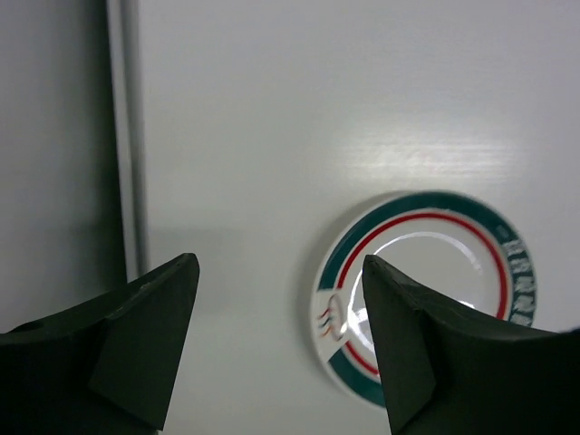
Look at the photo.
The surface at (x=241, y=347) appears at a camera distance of 30.5cm.
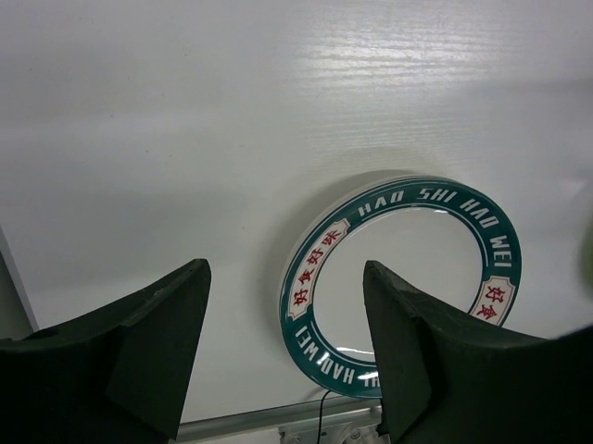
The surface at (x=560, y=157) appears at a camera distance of 29.0cm.
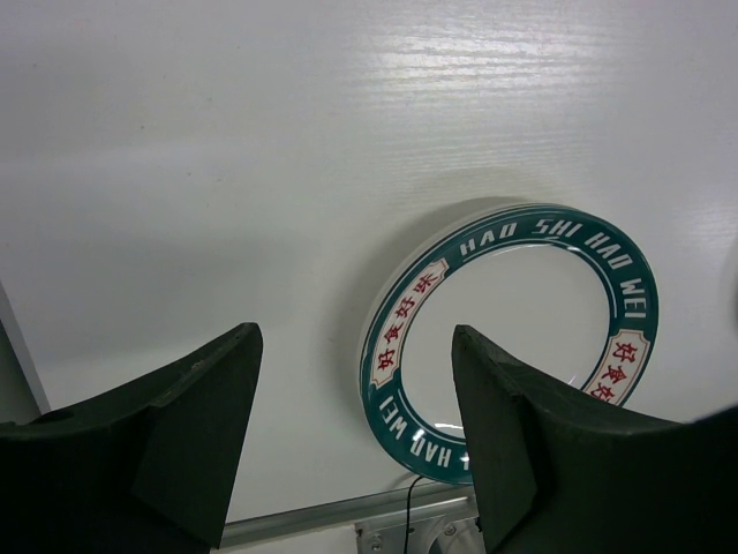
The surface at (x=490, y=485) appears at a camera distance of 10.4cm.
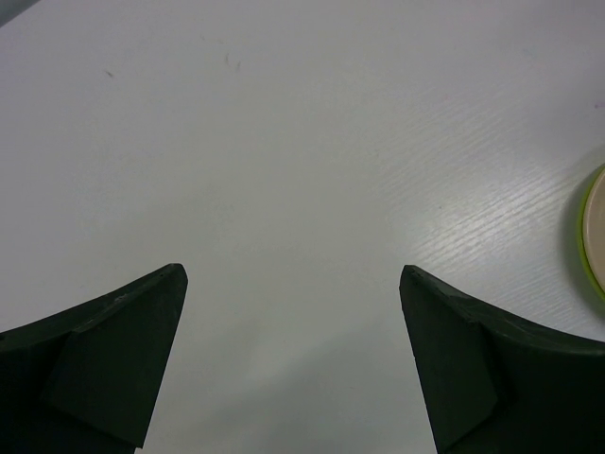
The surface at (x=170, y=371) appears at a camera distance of 30.0cm.
